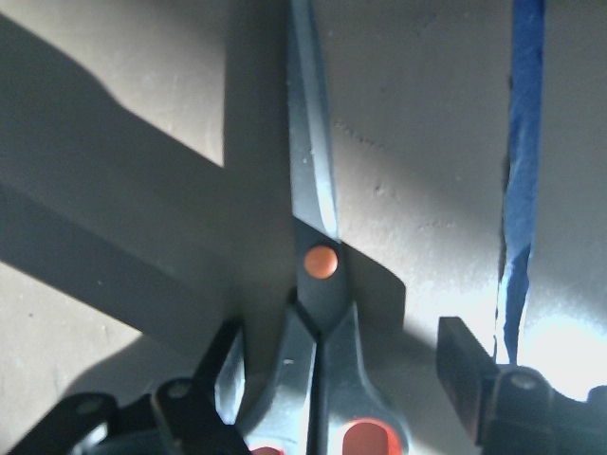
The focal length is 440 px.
Camera distance of the surface at x=436, y=404? No need to be exact.
0.16m.
Give the depth of the surface at x=429, y=167 relative to the camera. No need to be exact.
0.14m.
Compute the depth of the surface at x=161, y=331 in camera coordinates. No need to be exact.
0.14m.
Out of the surface at x=403, y=369 and the surface at x=464, y=380, which one is the farther away?
The surface at x=403, y=369.
How far back from the lens is the surface at x=588, y=136? No need to be exact.
0.14m.
Tell me how far into the scene the surface at x=454, y=351 sits, measured from the camera. No need to be exact.
0.13m.
